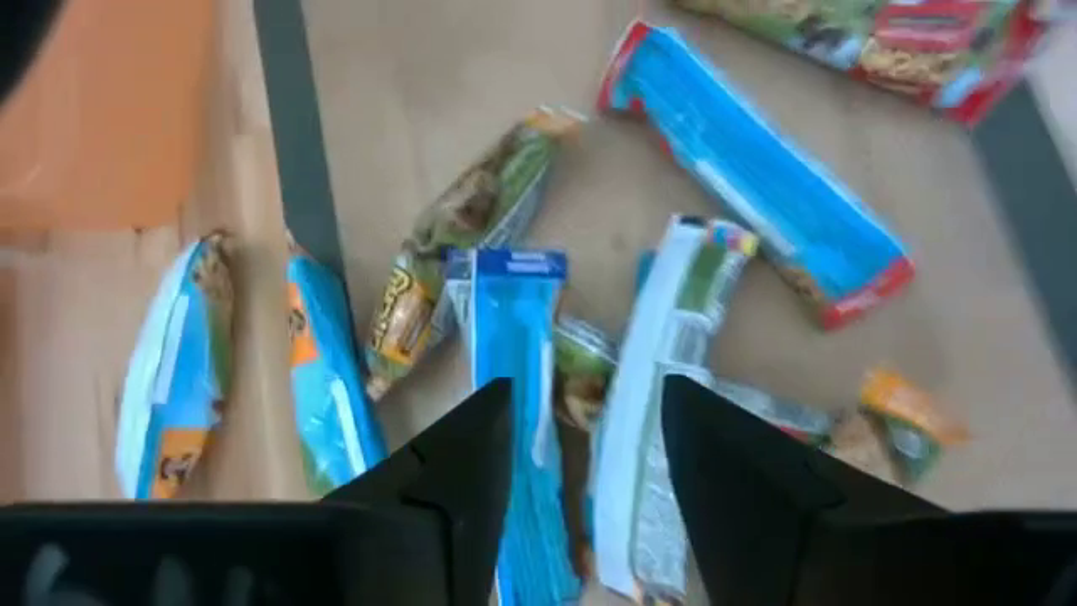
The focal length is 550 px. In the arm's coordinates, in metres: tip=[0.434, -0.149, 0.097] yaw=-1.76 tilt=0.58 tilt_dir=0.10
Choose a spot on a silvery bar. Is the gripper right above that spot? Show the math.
Silvery bar: pixel (647, 404)
Going straight down, the gripper lands at: (614, 410)
Error right in the image ≈ 0.010 m
Error up in the image ≈ 0.002 m
Image right, in the arm's axes = (cos(yaw), sin(yaw)) = (cos(-1.76), sin(-1.76)) = (-0.188, -0.982)
Image up, in the arm's axes = (-sin(yaw), cos(yaw)) = (0.982, -0.188)
Move = error right × image right + error up × image up = 0.010 × (-0.188, -0.982) + 0.002 × (0.982, -0.188) = (0.000, -0.010) m
Target = tip + move = (0.434, -0.149) + (0.000, -0.010) = (0.434, -0.159) m
Distance to move = √(0.000² + (-0.010)²) = 0.010 m
Lined up (within 0.02 m)? 0.010 < 0.02, so yes
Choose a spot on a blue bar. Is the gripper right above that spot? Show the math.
Blue bar: pixel (512, 364)
Going straight down, the gripper lands at: (614, 410)
Error right in the image ≈ -0.033 m
Error up in the image ≈ 0.015 m
Image right, in the arm's axes = (cos(yaw), sin(yaw)) = (cos(-1.76), sin(-1.76)) = (-0.188, -0.982)
Image up, in the arm's axes = (-sin(yaw), cos(yaw)) = (0.982, -0.188)
Move = error right × image right + error up × image up = -0.033 × (-0.188, -0.982) + 0.015 × (0.982, -0.188) = (0.021, 0.030) m
Target = tip + move = (0.434, -0.149) + (0.021, 0.030) = (0.455, -0.119) m
Distance to move = √(0.021² + 0.030²) = 0.037 m
Lined up (within 0.02 m)? 0.037 ≥ 0.02, so no
